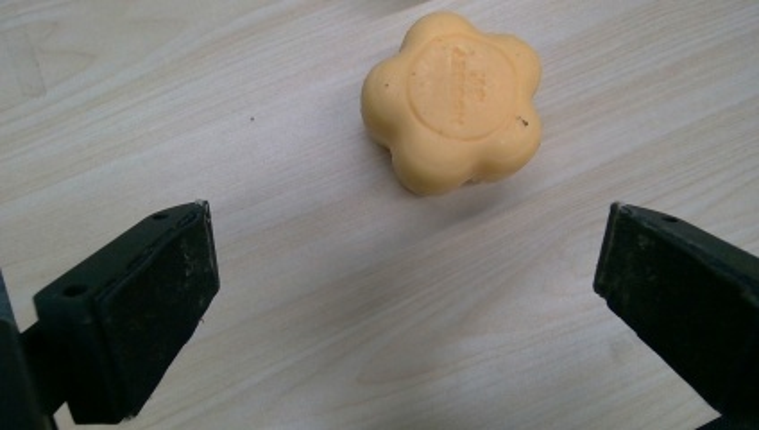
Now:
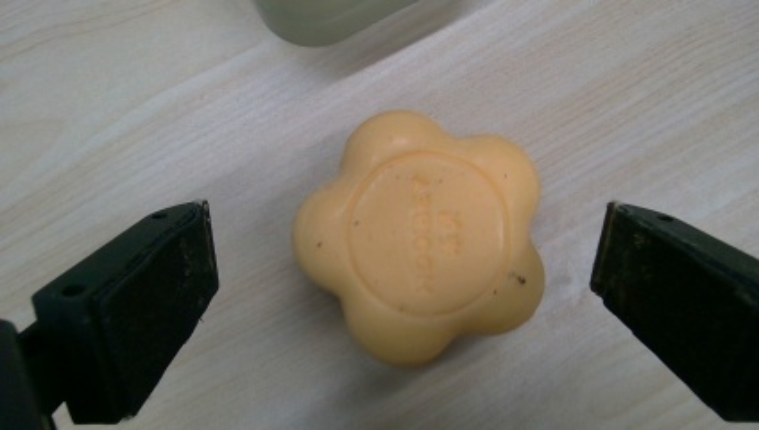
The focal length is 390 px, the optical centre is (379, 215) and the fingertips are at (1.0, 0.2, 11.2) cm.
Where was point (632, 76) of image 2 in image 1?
[613, 30]
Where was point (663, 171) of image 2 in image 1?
[635, 98]
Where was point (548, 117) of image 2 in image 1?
[549, 53]
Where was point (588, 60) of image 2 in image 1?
[580, 16]
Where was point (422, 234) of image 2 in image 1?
[457, 87]
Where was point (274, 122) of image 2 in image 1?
[342, 37]
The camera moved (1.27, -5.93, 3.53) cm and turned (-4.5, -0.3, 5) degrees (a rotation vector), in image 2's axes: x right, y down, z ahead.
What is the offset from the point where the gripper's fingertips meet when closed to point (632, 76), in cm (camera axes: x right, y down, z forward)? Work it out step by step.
Same point in image 1: (613, 30)
Lens distortion: small
Without the rotation = (613, 30) rotated by (4.5, 0.3, -5) degrees = (607, -31)
Shift in y = -31 - 76 = -107 px
Pixels from centre = -31 - 215 = -246 px
Depth = (focal length × move down - pixels from centre × move ahead) / shift = (390 × (-5.93) - (-246) × 3.53) / (-107) = (-2312.7 - (-868.38)) / (-107) = -1444.32 / (-107) = 13.5 cm
Right of the camera ≈ 8.9 cm
Down from the camera ≈ -4.9 cm
Offset = (right, down, depth) - fingertips = (8.9, -4.9, 13.5) - (1.0, 0.2, 11.2) = (7.9, -5.1, 2.3) cm
If I closed now, would that point be between the fingertips? no
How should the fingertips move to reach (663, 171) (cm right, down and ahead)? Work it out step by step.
Same point in image 1: (635, 98)
Lens distortion: small
Without the rotation = (635, 98) rotated by (4.5, 0.3, -5) degrees = (633, 40)
Shift in y = 40 - 171 = -131 px
Pixels from centre = 40 - 215 = -175 px
Depth = (focal length × move down - pixels from centre × move ahead) / shift = (390 × (-5.93) - (-175) × 3.53) / (-131) = (-2312.7 - (-617.75)) / (-131) = -1694.95 / (-131) = 12.9 cm
Right of the camera = (x - centre x) × depth / focal length = (663 - 379) × 12.9 / 390 = 9.4 cm
Down from the camera = (y - centre y) × depth / focal length = (171 - 215) × 12.9 / 390 = -1.5 cm
Offset = (right, down, depth) - fingertips = (9.4, -1.5, 12.9) - (1.0, 0.2, 11.2) = (8.4, -1.7, 1.7) cm
If I closed now, would that point be between the fingertips? no
